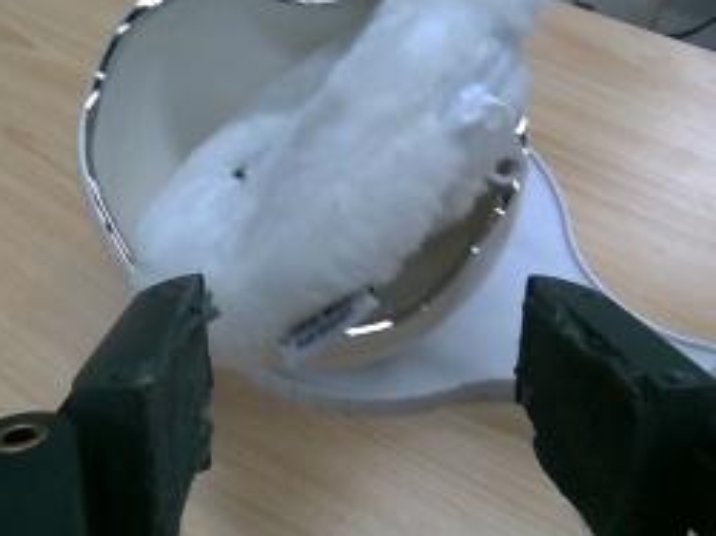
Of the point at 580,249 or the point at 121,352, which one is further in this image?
the point at 580,249

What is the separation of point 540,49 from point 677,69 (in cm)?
7.2

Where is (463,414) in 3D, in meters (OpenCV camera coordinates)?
(0.038, 0.054, 0.230)

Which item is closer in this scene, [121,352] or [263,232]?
[121,352]

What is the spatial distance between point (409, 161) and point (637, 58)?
0.28 meters

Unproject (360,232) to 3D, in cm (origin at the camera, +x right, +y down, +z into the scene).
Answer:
(0.0, -0.7, 11.9)

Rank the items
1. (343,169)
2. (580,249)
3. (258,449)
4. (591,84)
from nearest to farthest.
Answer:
(343,169) → (258,449) → (580,249) → (591,84)

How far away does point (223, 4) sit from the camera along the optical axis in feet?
0.63

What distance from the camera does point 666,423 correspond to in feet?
0.23

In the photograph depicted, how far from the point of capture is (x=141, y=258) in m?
0.15

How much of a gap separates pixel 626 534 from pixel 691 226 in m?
0.25

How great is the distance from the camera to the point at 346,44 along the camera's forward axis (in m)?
0.19

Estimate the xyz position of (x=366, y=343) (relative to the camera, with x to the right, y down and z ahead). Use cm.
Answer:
(0.2, 2.1, 17.0)

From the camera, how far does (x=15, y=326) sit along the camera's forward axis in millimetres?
237

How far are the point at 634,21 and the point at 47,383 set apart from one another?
4.979 ft

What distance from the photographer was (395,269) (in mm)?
125

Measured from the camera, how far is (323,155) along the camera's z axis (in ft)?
0.41

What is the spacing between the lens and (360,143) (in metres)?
0.12

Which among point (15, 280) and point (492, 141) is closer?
point (492, 141)

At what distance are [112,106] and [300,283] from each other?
0.353 feet

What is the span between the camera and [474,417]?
22.9 centimetres

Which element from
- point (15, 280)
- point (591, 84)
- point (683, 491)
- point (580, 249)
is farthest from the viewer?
point (591, 84)
